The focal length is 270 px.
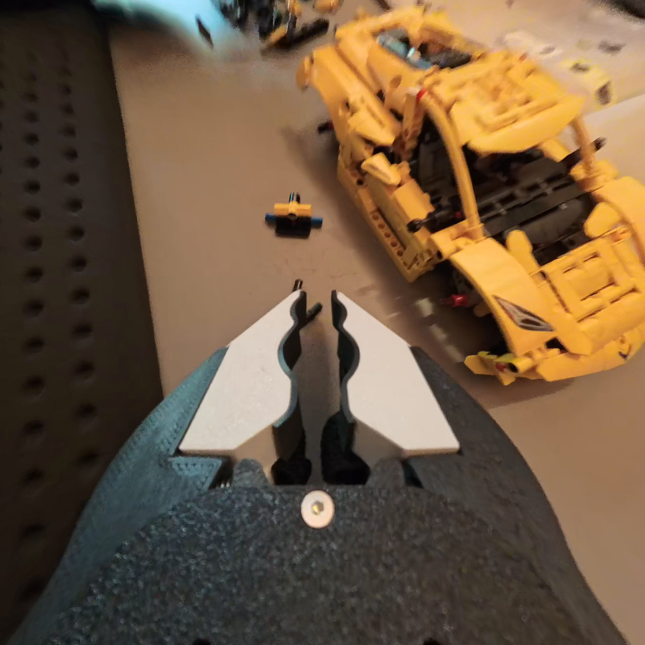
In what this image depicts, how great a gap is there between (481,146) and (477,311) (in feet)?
0.282

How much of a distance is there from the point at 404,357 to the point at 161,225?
18.8 centimetres

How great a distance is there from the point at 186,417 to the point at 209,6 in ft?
1.317

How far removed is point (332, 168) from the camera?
0.208 metres

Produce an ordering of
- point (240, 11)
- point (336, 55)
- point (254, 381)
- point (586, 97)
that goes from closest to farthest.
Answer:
point (254, 381), point (336, 55), point (586, 97), point (240, 11)

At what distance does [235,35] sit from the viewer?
257 mm

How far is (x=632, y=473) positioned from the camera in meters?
0.144

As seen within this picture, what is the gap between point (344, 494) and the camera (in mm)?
52

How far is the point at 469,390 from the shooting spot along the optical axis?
0.157m

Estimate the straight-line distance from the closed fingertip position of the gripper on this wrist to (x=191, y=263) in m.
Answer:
0.094

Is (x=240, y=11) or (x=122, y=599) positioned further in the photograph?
(x=240, y=11)

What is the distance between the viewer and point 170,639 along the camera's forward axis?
37 millimetres

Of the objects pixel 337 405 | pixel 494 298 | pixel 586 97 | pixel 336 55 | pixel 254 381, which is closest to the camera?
pixel 254 381

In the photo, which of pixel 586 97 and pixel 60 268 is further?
pixel 586 97

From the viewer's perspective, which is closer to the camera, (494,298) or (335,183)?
(494,298)

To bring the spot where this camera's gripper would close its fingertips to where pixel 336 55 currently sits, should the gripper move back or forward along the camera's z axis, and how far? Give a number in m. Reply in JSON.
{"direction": "forward", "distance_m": 0.024}

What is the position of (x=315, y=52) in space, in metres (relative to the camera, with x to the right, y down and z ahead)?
(-0.004, -0.176, 0.176)

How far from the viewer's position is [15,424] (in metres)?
0.128

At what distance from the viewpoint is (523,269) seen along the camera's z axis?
0.127 metres

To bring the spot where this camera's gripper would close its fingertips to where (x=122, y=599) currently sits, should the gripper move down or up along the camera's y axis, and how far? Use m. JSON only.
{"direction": "down", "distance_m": 0.056}

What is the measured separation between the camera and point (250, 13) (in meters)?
0.266

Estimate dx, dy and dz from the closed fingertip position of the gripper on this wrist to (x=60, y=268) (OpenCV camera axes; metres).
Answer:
(-0.149, -0.016, 0.003)

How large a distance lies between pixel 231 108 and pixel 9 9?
0.203 metres

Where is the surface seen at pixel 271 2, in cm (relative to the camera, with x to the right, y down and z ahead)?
(-5.1, -31.7, 26.8)

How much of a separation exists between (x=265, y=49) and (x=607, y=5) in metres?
0.354

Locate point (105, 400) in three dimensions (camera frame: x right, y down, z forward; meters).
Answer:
(-0.107, 0.039, 0.134)

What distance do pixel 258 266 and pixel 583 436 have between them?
8.42 inches
